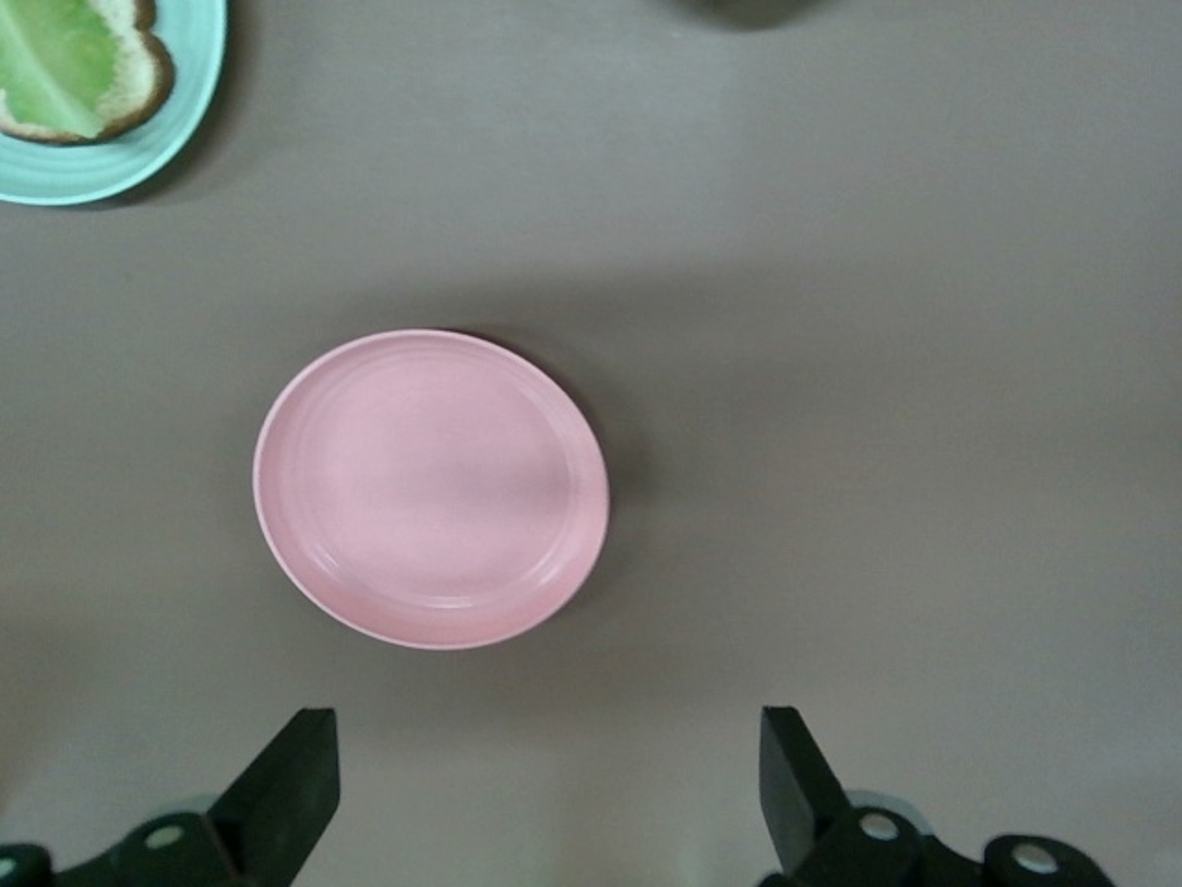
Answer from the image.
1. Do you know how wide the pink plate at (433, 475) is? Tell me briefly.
19.6 cm wide.
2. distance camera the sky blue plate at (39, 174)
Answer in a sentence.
I'd estimate 34.5 cm.
